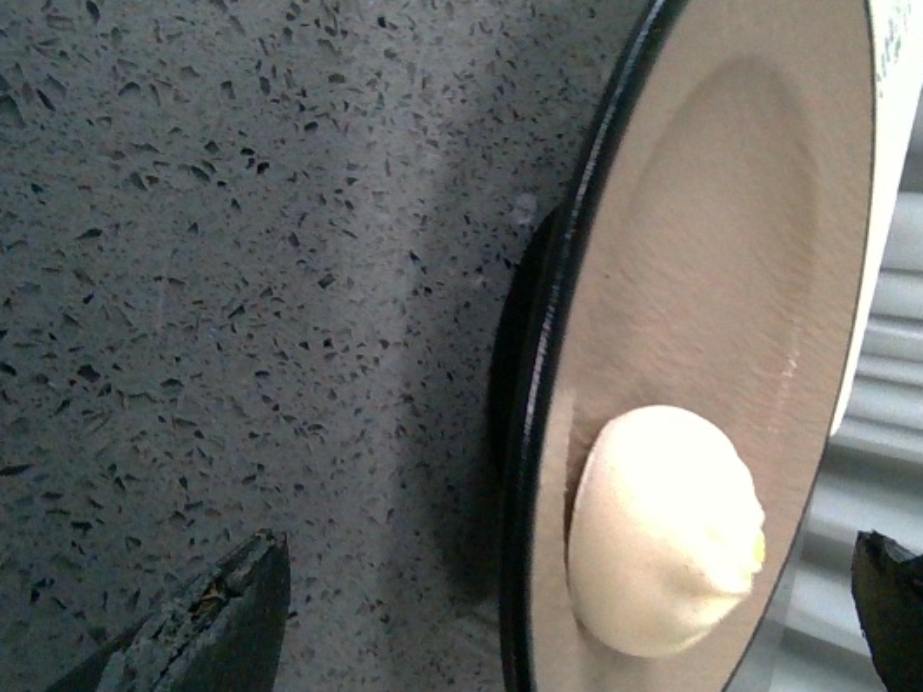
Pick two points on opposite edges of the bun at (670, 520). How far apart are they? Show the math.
True span ~ 5.6 cm
Opposite edges: (646, 658), (690, 410)
Span in pixels = sqrt((690 - 646)**2 + (658 - 410)**2) = 252 px
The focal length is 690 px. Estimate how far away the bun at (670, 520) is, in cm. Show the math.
Depth = focal length * true span / span in pixels = 690 * 5.6 / 252 = 15.3 cm
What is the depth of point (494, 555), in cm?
18.5
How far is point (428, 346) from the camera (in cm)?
14.6
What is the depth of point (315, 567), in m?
0.13
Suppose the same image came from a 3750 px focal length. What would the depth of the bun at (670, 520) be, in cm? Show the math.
Depth = focal length * true span / span in pixels = 3750 * 5.6 / 252 = 83.3 cm
